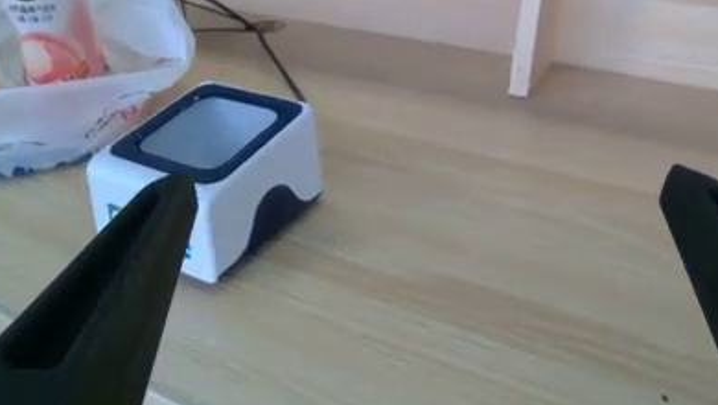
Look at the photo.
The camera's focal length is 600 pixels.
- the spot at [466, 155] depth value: 45.0cm
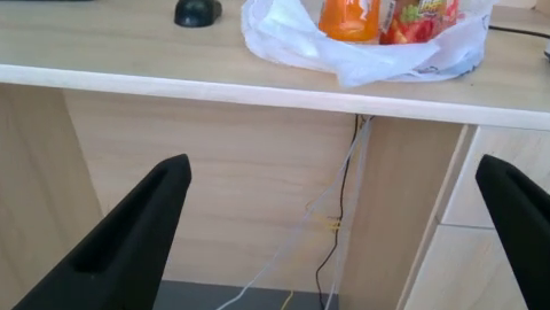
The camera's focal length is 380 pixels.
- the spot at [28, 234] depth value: 85.2cm
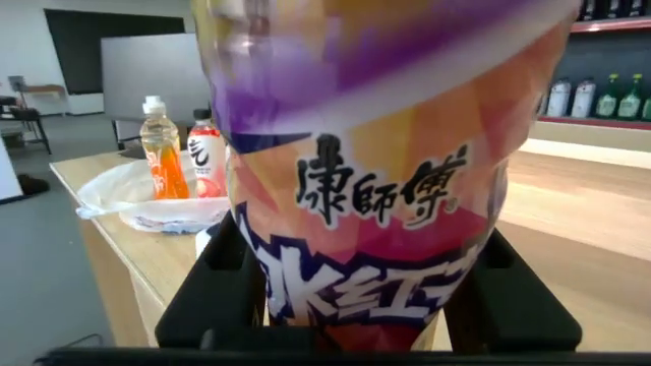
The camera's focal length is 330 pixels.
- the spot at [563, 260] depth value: 46.3cm
